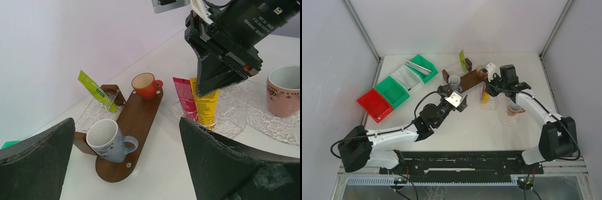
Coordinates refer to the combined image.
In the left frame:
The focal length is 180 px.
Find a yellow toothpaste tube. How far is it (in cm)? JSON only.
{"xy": [206, 104], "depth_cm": 29.8}
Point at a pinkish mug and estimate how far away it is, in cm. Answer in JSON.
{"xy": [285, 89], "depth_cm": 30.6}
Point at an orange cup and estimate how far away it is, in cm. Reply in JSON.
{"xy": [145, 85], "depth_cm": 49.1}
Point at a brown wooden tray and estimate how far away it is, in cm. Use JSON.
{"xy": [139, 120], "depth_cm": 46.7}
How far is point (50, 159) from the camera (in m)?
0.102
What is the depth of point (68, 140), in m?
0.134
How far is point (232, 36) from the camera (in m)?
0.199
